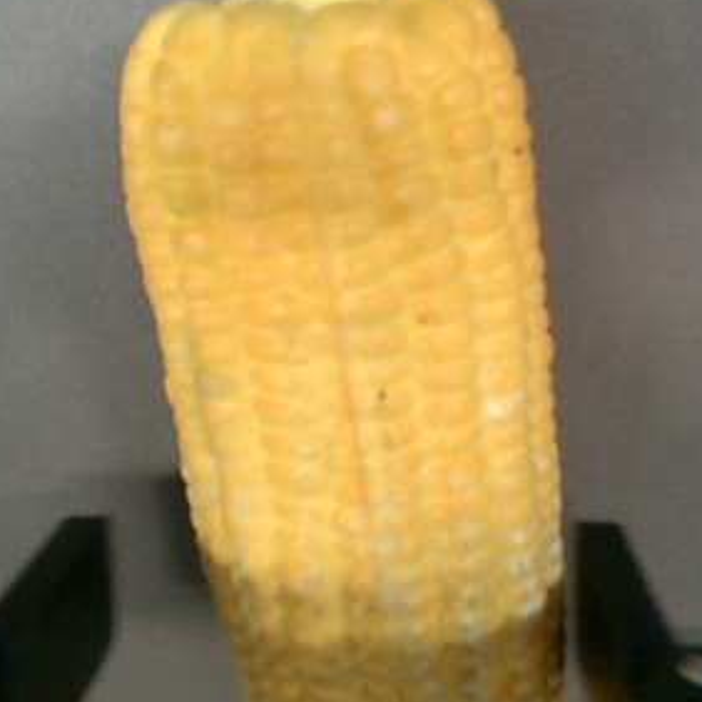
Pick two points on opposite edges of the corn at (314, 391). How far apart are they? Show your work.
Actual size ≈ 4.5 cm
Edge pixels: (174, 405), (548, 368)
Apparent size = √((548 - 174)² + (405 - 368)²) = 376 px
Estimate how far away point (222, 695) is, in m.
0.168
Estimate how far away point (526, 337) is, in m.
0.114
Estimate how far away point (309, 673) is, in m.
0.119
